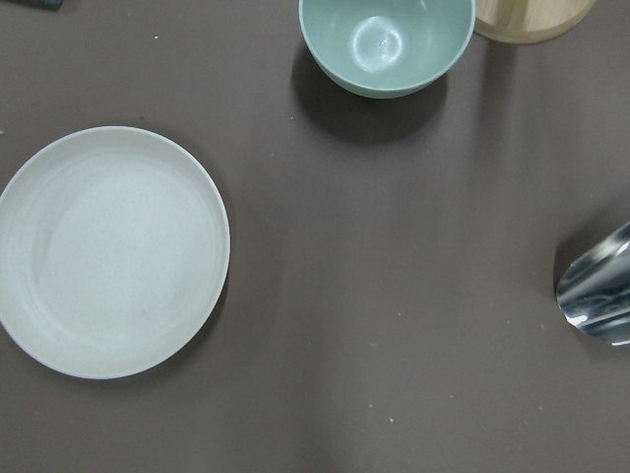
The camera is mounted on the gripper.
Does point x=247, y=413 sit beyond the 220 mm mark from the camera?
yep
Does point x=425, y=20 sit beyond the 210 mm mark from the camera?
yep
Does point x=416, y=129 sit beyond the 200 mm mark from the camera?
yep
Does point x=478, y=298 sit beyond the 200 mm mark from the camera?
yep
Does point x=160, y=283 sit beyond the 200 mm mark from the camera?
yep
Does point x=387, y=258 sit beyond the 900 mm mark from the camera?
nope
